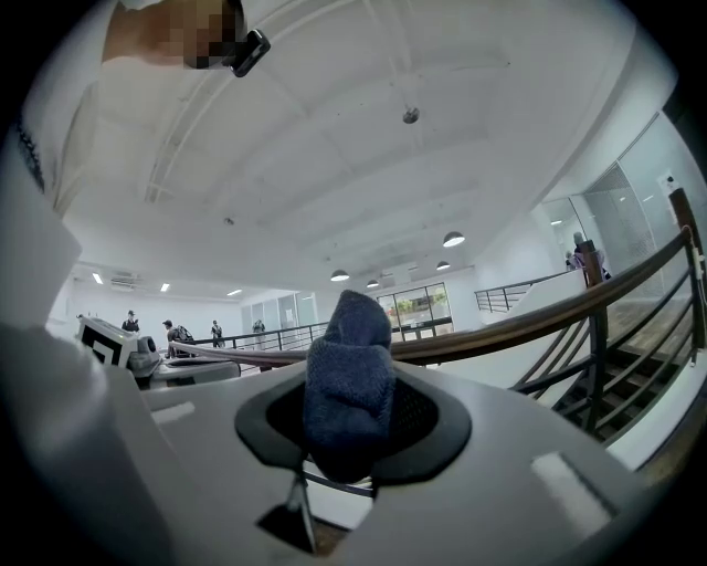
d_depth(the spot at (378, 212), the spot at (214, 189)) (feet): 6.5
the spot at (430, 282) distance from viewpoint (feet): 26.0
closer one (the spot at (512, 300), the spot at (458, 273)): spot at (512, 300)
camera-to-spot at (261, 227) distance (feet): 12.5
the spot at (356, 220) z distance from camera (feet): 14.5
Euclidean distance the spot at (261, 227) to the spot at (378, 212) (feet): 10.0
